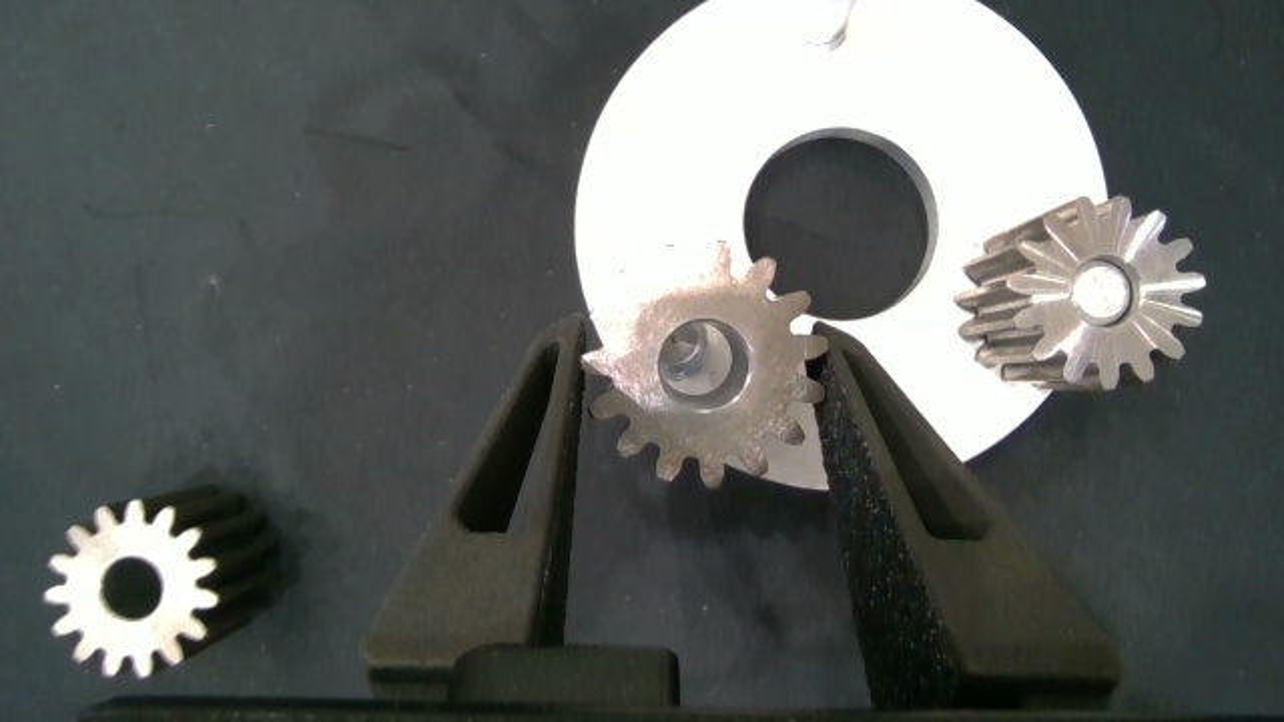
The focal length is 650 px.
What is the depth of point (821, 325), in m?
0.116
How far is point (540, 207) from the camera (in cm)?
17.8
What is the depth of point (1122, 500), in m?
0.173
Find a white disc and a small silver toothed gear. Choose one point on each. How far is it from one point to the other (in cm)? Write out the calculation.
White disc: pixel (937, 87), depth ≈ 16.2 cm
Small silver toothed gear: pixel (1076, 303), depth ≈ 13.8 cm
Gap in the image plane ≈ 6.0 cm
Depth gap = 16.2 - 13.8 = 2.4 cm
Distance = sqrt(gap in the image plane^2 + depth gap^2) = sqrt(6.0^2 + 2.4^2) = 6.5 cm
